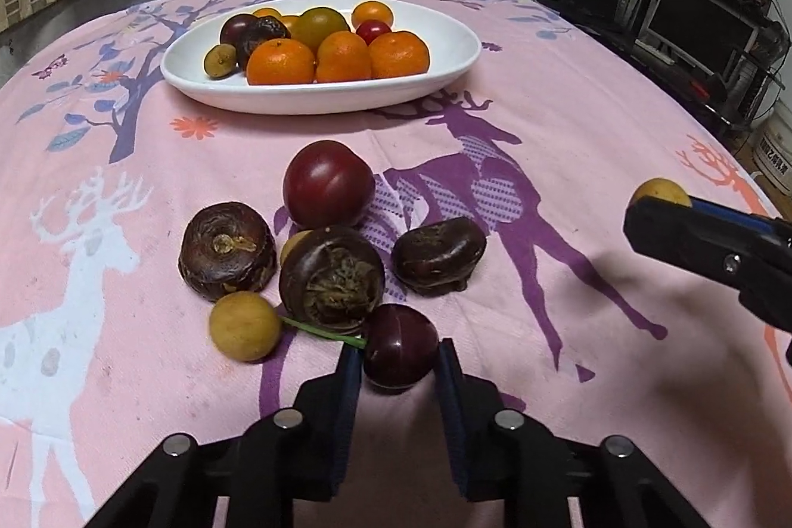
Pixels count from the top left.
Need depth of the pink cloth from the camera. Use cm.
Roughly 11.0cm.
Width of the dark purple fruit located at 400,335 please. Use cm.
Best guess: 2.3cm.
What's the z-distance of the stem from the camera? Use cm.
Maybe 11.7cm.
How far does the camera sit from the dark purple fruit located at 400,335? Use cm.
Approximately 11.0cm.
